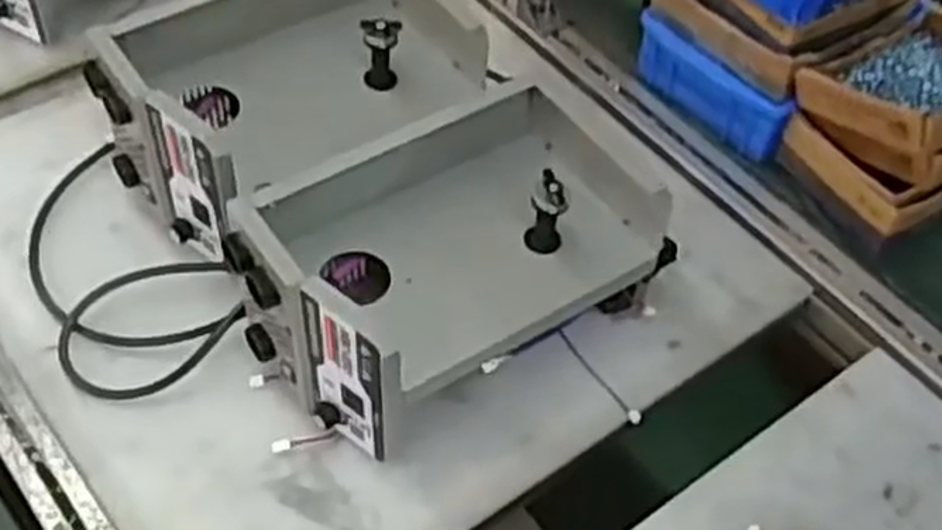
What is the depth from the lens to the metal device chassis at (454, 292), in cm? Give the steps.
Edges: (302, 398), (644, 177)
True size parallel to the image plane: about 31.6 cm
Size in the image = sqrt((644 - 302)^2 + (398 - 177)^2) = 407 px
Focal length: about 1070 px
Distance from the camera = focal length * true size / size in the image = 1070 * 31.6 / 407 = 83.1 cm
